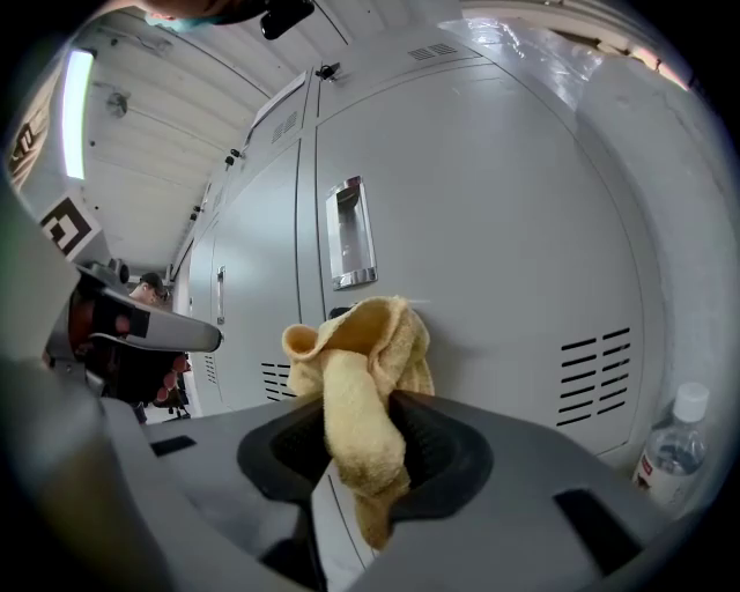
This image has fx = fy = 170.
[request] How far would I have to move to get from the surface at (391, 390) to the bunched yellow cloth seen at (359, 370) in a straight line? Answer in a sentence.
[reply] The straight-line distance between the surface at (391, 390) and the bunched yellow cloth seen at (359, 370) is 1.0 in.
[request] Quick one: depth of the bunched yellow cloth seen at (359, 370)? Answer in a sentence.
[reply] The distance from the camera to the bunched yellow cloth seen at (359, 370) is 3.5 in.
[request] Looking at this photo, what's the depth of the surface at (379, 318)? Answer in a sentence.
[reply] The estimated depth of the surface at (379, 318) from the camera is 4.0 in.
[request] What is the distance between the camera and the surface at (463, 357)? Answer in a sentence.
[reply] Measured from the camera, the surface at (463, 357) is 4.1 in away.
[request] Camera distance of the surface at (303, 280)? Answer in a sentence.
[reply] The surface at (303, 280) has a depth from the camera of 6.6 in.
